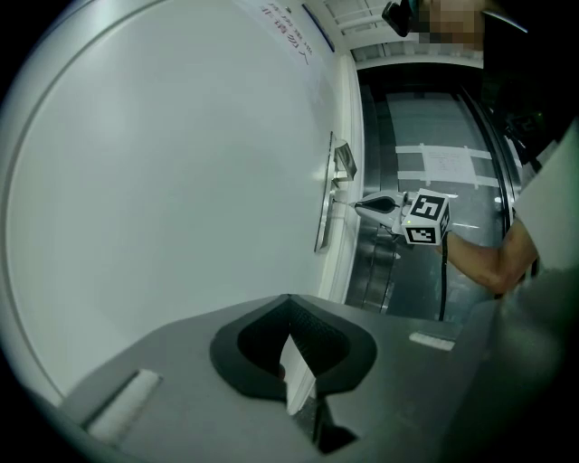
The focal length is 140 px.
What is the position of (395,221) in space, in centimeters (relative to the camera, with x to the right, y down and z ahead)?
(21.4, -1.8, 23.6)

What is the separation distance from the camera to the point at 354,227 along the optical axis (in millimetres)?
411

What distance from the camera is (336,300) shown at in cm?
38.5

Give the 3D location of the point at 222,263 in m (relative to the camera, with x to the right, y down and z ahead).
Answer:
(-0.076, 0.038, 0.140)

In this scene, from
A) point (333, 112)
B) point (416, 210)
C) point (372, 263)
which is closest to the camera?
point (416, 210)

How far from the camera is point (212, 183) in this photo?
121 millimetres

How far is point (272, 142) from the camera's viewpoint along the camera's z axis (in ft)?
0.57

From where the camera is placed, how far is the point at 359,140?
1.422ft

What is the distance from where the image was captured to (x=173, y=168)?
0.09 m

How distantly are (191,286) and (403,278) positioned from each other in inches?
33.12

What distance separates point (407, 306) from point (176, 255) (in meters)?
0.91

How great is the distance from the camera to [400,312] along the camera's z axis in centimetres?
53.7

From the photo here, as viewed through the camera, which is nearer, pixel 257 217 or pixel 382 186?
pixel 257 217

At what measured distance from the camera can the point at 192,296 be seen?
0.11 meters

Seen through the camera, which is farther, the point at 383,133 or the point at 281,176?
the point at 383,133

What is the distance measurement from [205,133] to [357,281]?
2.358ft

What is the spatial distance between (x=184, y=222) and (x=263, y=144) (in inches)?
5.40
